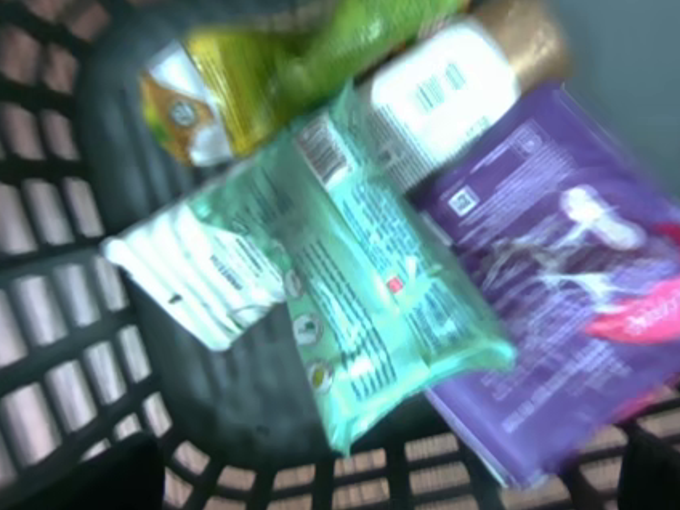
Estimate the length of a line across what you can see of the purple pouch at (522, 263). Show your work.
Actual size ~ 11.2 cm
Edge pixels: (443, 176), (644, 396)
Size in pixels = sqrt((644 - 443)**2 + (396 - 176)**2) = 298 px
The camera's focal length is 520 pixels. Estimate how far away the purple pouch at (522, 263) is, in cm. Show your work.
Depth = focal length * actual size / size in pixels = 520 * 11.2 / 298 = 19.5 cm
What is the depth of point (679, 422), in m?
0.23
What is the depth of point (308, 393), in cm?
28.1
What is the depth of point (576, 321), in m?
0.19
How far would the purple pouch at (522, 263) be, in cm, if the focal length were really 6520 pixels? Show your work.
Depth = focal length * actual size / size in pixels = 6520 * 11.2 / 298 = 245.0 cm
